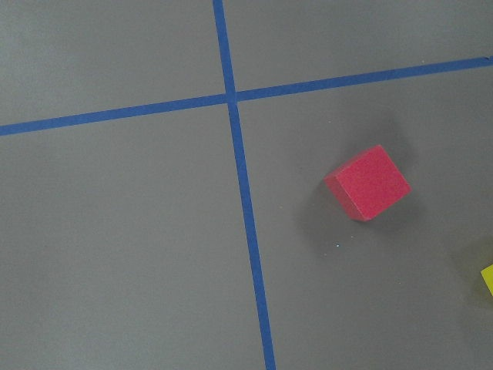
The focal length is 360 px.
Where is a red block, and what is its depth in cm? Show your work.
Position in the image: (368, 183)
Endpoints: (340, 203), (394, 165)
Size in the image = √((394 − 340)² + (203 − 165)²) = 66 px
Real size ≈ 6.0 cm
Distance from the camera = focal length × real size ÷ size in the image = 360 × 6.0 ÷ 66 = 32.7 cm
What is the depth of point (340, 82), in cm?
36.4
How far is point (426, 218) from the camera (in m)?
0.362
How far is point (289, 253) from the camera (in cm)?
36.0
